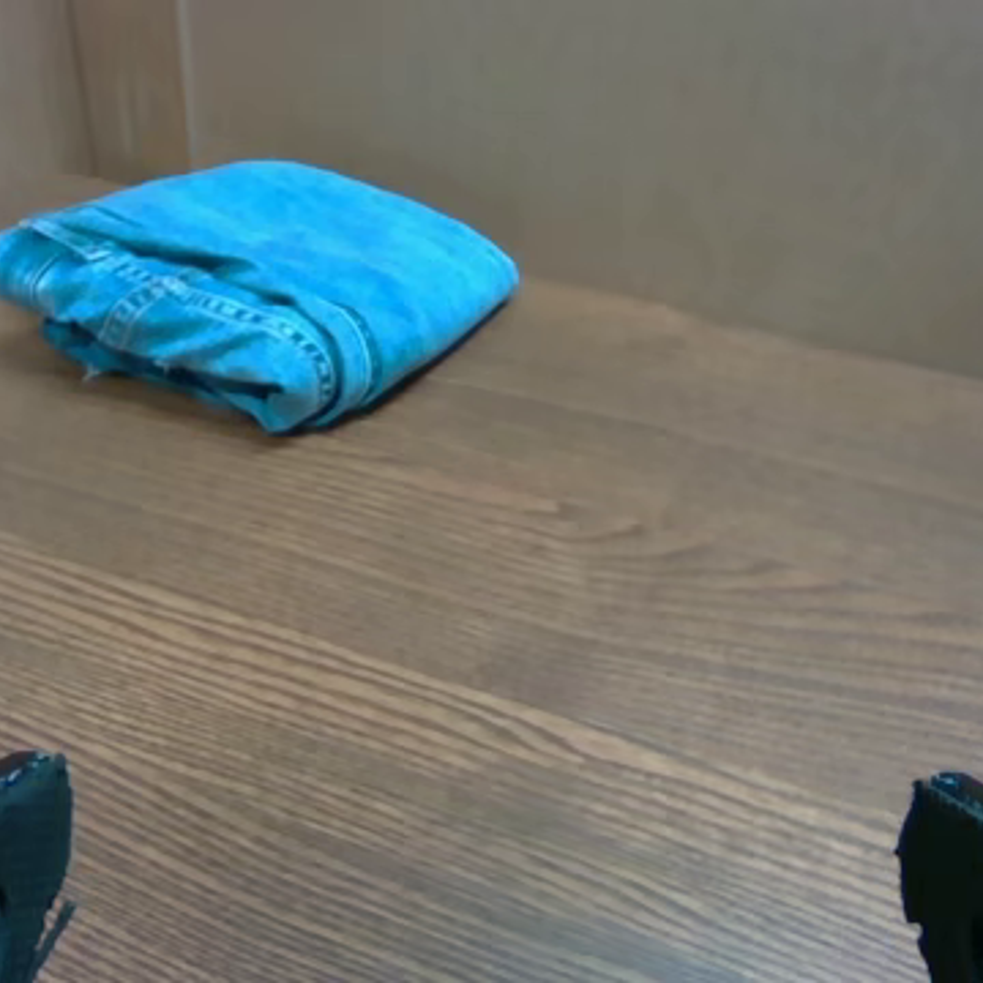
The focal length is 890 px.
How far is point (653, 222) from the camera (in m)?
0.585
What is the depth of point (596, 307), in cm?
59.6
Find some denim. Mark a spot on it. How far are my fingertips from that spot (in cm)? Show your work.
Where the fingertips would meet: pixel (486, 807), depth ≈ 9.5 cm
Denim: pixel (252, 282), depth ≈ 42.6 cm
Ahead = object depth − fingertip depth = 42.6 − 9.5 = 33.1 cm
Right of the fingertips ≈ -11.6 cm
Down from the fingertips ≈ -13.5 cm
Total distance = √(ahead² + right² + down²) = √(33.1² + (-11.6)² + (-13.5)²) = 37.6 cm
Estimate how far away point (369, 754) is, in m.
0.289
